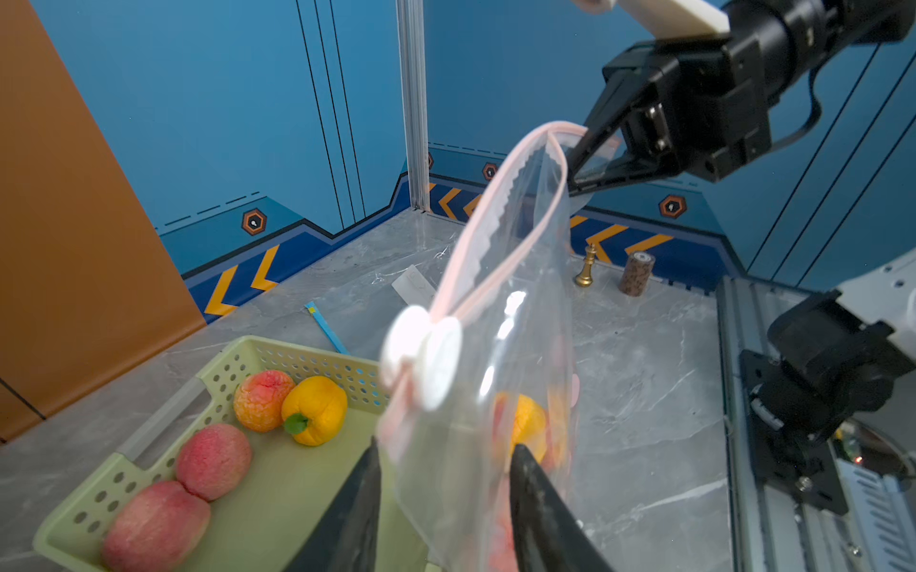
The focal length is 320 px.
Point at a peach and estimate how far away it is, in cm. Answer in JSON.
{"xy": [214, 457], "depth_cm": 30.6}
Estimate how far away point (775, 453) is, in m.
0.353
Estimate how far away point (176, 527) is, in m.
0.266
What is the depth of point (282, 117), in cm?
57.2
